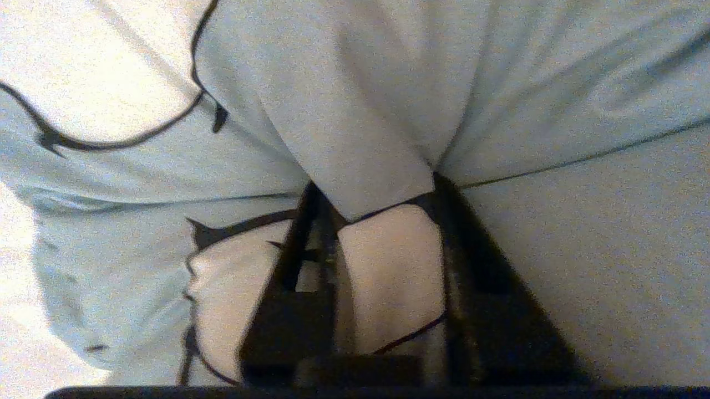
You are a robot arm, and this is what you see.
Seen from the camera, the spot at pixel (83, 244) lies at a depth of 15.9 centimeters.
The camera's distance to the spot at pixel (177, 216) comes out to 16.3 centimeters.
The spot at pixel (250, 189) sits 16.0 centimeters from the camera.
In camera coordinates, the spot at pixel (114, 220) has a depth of 15.8 centimeters.
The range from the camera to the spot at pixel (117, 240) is 15.8 centimeters.
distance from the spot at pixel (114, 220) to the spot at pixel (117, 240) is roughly 0.9 centimeters
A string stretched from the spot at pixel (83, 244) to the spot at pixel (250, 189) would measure 7.9 centimeters.
